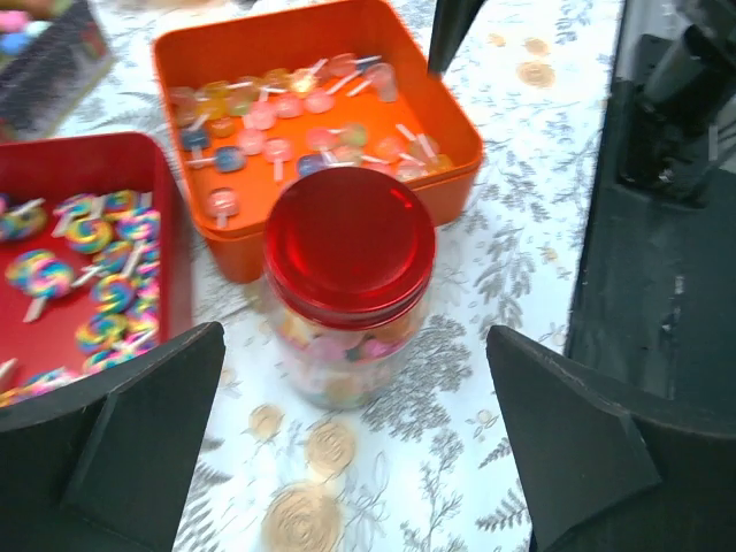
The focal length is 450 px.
(1) In order to align with the orange tray at [231, 51], should the arm translate left or right?
Solution: left
(2) In order to align with the red tray at [50, 169], should the arm translate left or right?
Solution: left
(3) Tell me the sideways distance I'd have to cover to line up with the red lid at [349, 240]. Report lengths in inches.
Solution: left by 0.1 inches
